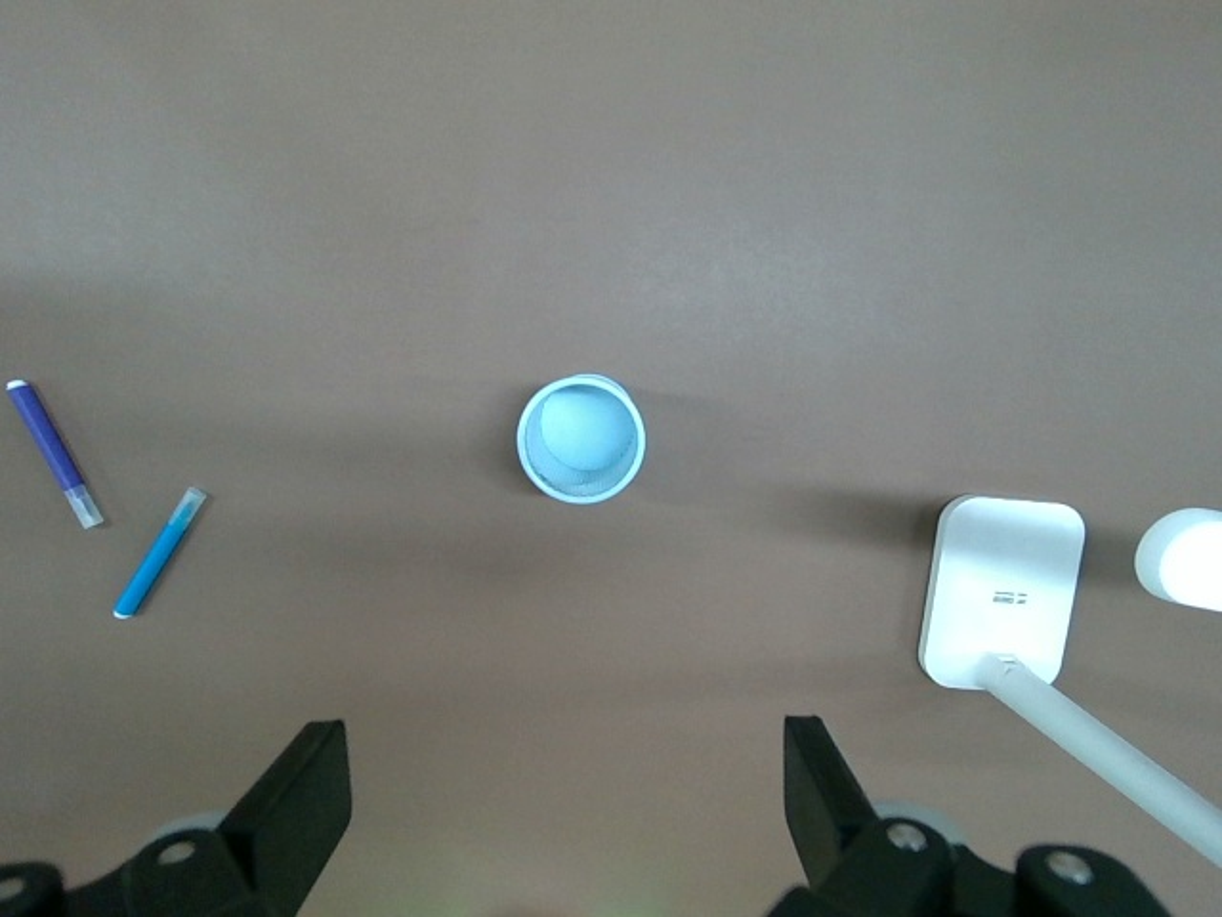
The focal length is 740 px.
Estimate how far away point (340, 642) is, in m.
0.644
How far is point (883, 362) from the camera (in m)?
0.605
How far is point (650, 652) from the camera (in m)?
0.645
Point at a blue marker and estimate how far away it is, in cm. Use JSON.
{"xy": [23, 392], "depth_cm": 60.0}
